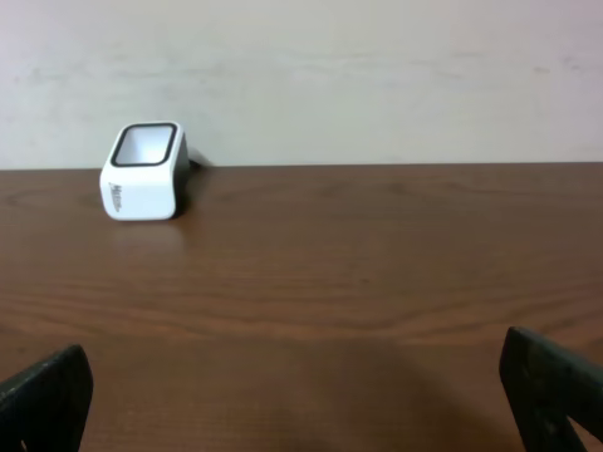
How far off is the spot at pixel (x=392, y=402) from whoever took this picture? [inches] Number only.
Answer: 10.7
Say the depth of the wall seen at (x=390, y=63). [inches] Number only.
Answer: 20.8
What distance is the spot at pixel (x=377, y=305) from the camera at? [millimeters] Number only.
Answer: 353
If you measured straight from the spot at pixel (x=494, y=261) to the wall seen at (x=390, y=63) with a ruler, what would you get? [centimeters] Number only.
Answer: 28.5
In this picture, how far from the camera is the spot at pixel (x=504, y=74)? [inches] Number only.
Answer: 20.8
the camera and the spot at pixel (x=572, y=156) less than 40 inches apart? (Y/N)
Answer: Y.
